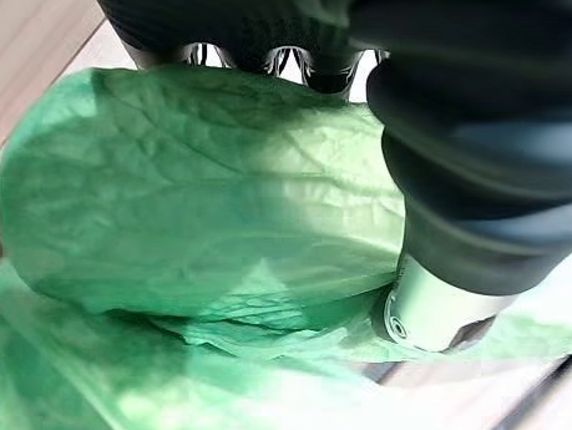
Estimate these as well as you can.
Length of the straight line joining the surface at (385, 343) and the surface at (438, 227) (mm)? 47 millimeters
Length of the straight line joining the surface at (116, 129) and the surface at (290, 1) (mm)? 52 millimeters
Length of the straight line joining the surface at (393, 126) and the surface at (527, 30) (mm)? 23 millimeters
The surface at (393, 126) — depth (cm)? 6.8 centimeters
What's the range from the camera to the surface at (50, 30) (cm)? 16.3 centimeters
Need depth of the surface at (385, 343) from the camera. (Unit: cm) 10.6 centimeters
